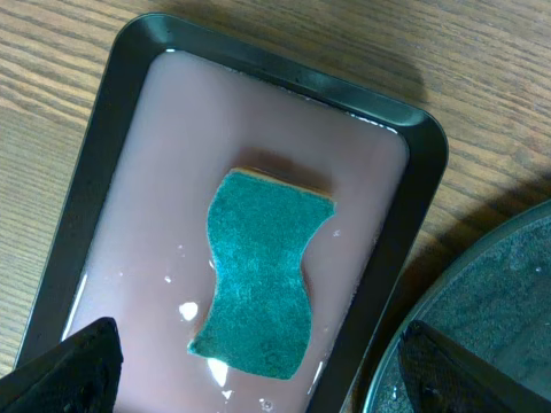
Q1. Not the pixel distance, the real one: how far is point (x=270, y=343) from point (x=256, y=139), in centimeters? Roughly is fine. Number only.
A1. 12

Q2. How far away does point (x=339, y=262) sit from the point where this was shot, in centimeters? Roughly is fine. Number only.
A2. 24

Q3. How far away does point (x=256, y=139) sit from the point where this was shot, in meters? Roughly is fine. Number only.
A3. 0.23

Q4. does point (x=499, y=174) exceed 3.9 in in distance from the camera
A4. yes

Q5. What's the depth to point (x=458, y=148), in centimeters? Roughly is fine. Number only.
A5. 24

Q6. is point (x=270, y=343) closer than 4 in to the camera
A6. no

